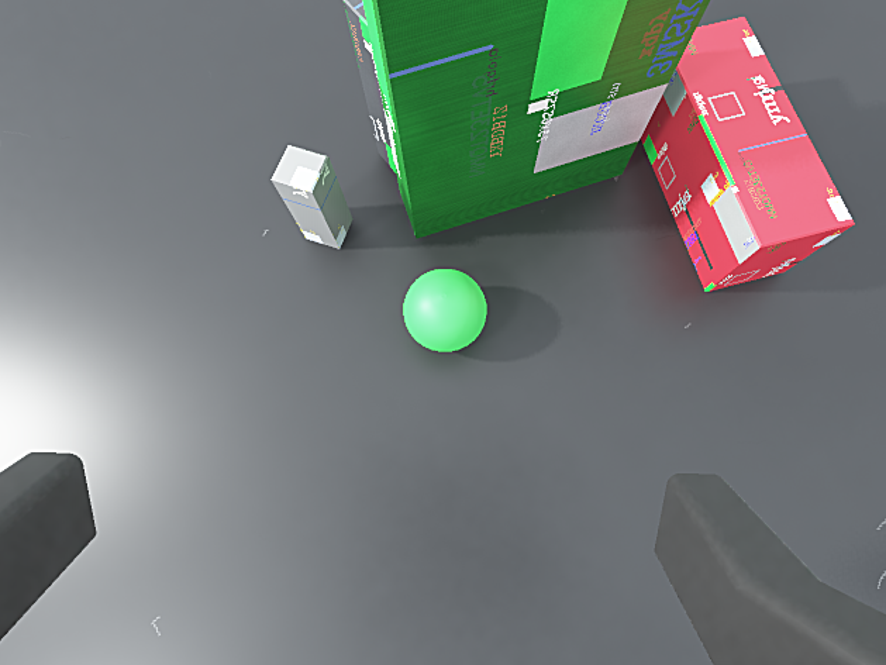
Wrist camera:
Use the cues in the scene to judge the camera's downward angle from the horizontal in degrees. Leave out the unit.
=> 74
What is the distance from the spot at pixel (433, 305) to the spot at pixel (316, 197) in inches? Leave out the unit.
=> 2.8
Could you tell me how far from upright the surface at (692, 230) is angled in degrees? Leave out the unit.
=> 0
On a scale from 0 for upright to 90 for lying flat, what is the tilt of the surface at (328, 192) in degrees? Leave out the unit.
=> 0
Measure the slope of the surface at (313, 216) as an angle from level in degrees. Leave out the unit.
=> 90
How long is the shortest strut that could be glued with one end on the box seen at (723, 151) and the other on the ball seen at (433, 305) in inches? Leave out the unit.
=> 4.5
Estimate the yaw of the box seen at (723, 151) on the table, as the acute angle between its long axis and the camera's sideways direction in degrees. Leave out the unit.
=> 76
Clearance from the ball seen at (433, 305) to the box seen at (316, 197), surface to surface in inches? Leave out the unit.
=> 2.0
